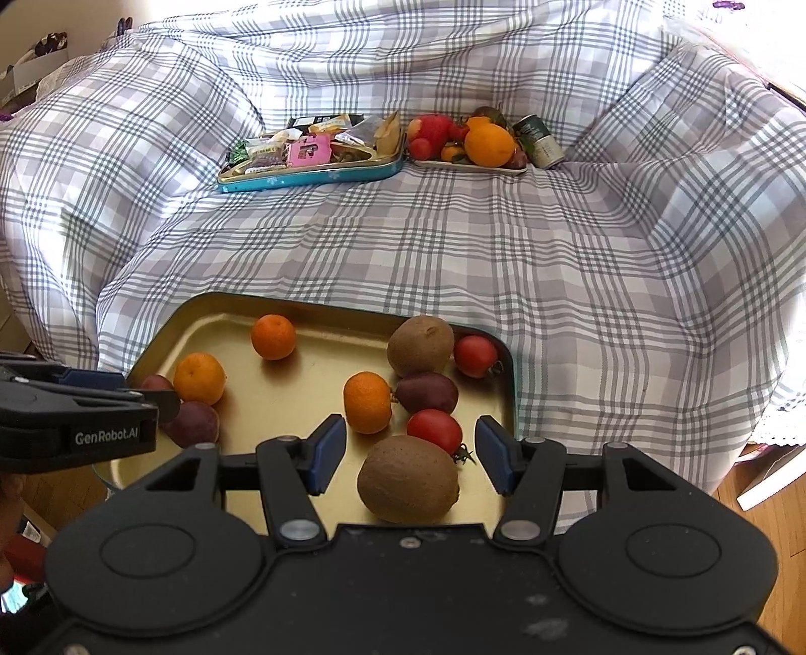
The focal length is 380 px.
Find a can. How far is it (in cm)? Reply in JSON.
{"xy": [538, 144], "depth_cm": 55.0}
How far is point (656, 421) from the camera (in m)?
0.28
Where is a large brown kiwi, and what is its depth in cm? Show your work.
Position in the image: (407, 476)
Edges: (357, 476), (458, 482)
Apparent size = √((458 - 357)² + (482 - 476)²) = 101 px
True size ≈ 5.9 cm
Depth = focal length × true size / apparent size = 380 × 5.9 / 101 = 22.2 cm
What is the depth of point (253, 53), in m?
0.49
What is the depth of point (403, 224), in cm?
42.6
